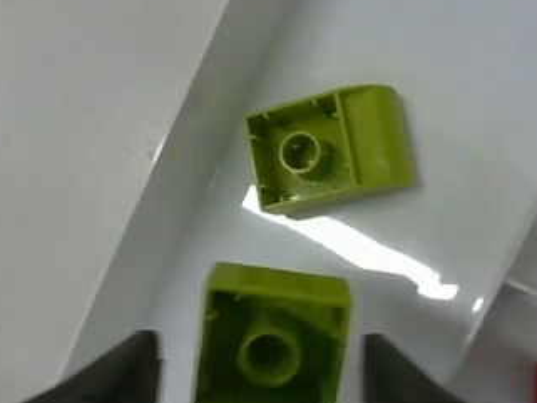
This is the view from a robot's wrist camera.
To place the tray at [487, 67] at the green brick at [275, 355], would a person move it down or up in the picture?
(a) down (b) up
(a)
Would the fingertips move past the tray at [487, 67] with the gripper advancing 14 cm?
(a) Yes (b) No
(a)
To widen the gripper's gap from the tray at [487, 67], is a move to the left or to the right needed?
(a) right (b) left
(b)
The green brick at [275, 355] is where the tray at [487, 67] has to end up. Which way does it move, left or right?
(a) left (b) right
(a)
Is the green brick at [275, 355] farther from the camera than the tray at [487, 67]? Choose farther if so, closer if not.
(a) farther (b) closer
(b)
